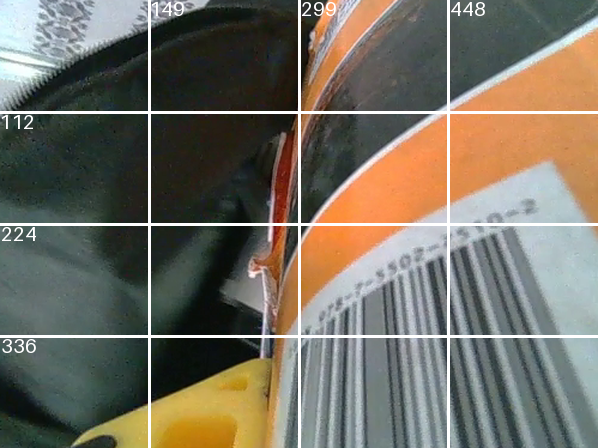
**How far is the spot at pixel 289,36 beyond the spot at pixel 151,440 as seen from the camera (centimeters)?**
11.9 centimetres.

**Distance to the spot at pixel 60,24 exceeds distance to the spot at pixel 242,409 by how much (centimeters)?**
64.6 centimetres.

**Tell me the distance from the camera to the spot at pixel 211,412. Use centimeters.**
7.2 centimetres.

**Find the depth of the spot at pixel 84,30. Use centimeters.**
73.4 centimetres.

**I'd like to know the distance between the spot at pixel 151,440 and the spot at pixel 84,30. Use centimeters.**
81.6 centimetres.

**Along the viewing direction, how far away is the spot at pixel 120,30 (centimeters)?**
74.0 centimetres.

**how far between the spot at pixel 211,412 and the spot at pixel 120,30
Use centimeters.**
79.8 centimetres.

